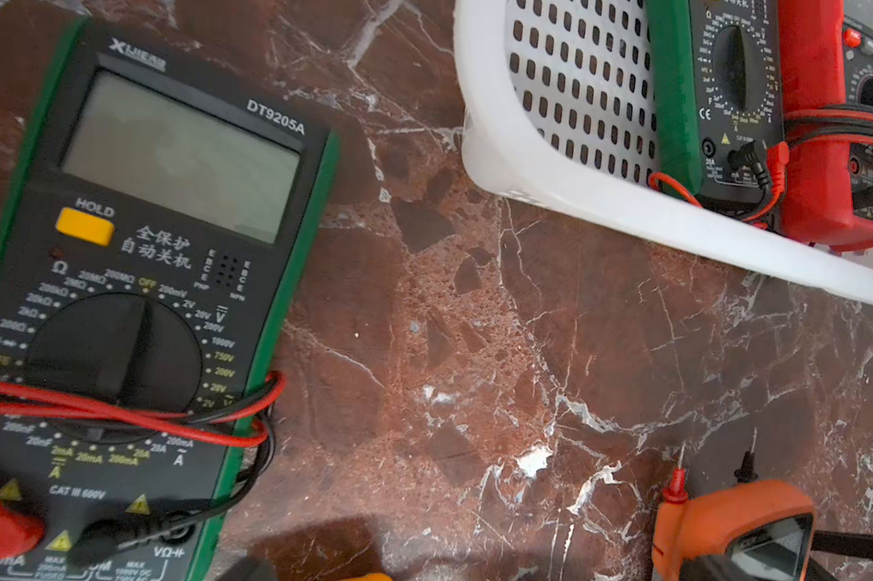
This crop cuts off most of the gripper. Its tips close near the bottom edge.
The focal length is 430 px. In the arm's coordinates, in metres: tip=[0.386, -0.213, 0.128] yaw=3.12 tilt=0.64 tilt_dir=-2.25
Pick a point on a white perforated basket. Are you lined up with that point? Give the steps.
White perforated basket: at (550, 13)
Going straight down, the gripper lands at: (377, 457)
Offset right in the image ~ 0.090 m
Offset up in the image ~ 0.216 m
Image right, in the arm's axes = (cos(yaw), sin(yaw)) = (cos(3.12), sin(3.12)) = (-1.000, 0.022)
Image up, in the arm's axes = (-sin(yaw), cos(yaw)) = (-0.022, -1.000)
Move = offset right * image right + offset up * image up = 0.090 * (-1.000, 0.022) + 0.216 * (-0.022, -1.000) = (-0.095, -0.214) m
Goal = tip + move = (0.386, -0.213) + (-0.095, -0.214) = (0.291, -0.427) m
Distance to move = sqrt((-0.095)**2 + (-0.214)**2) = 0.234 m
Lined up (within 0.02 m)? 0.234 >= 0.02, so no
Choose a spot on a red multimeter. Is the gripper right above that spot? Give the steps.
Red multimeter: at (849, 207)
Going straight down, the gripper lands at: (377, 457)
Offset right in the image ~ 0.248 m
Offset up in the image ~ 0.118 m
Image right, in the arm's axes = (cos(yaw), sin(yaw)) = (cos(3.12), sin(3.12)) = (-1.000, 0.022)
Image up, in the arm's axes = (-sin(yaw), cos(yaw)) = (-0.022, -1.000)
Move = offset right * image right + offset up * image up = 0.248 * (-1.000, 0.022) + 0.118 * (-0.022, -1.000) = (-0.251, -0.113) m
Goal = tip + move = (0.386, -0.213) + (-0.251, -0.113) = (0.135, -0.326) m
Distance to move = sqrt((-0.251)**2 + (-0.113)**2) = 0.275 m
Lined up (within 0.02 m)? 0.275 >= 0.02, so no
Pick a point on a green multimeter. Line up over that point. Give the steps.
Green multimeter: at (170, 186)
Going straight down, the gripper lands at: (377, 457)
Offset right in the image ~ -0.074 m
Offset up in the image ~ 0.099 m
Image right, in the arm's axes = (cos(yaw), sin(yaw)) = (cos(3.12), sin(3.12)) = (-1.000, 0.022)
Image up, in the arm's axes = (-sin(yaw), cos(yaw)) = (-0.022, -1.000)
Move = offset right * image right + offset up * image up = -0.074 * (-1.000, 0.022) + 0.099 * (-0.022, -1.000) = (0.072, -0.101) m
Goal = tip + move = (0.386, -0.213) + (0.072, -0.101) = (0.458, -0.314) m
Distance to move = sqrt(0.072**2 + (-0.101)**2) = 0.124 m
Lined up before moving (within 0.02 m)? 0.124 >= 0.02, so no
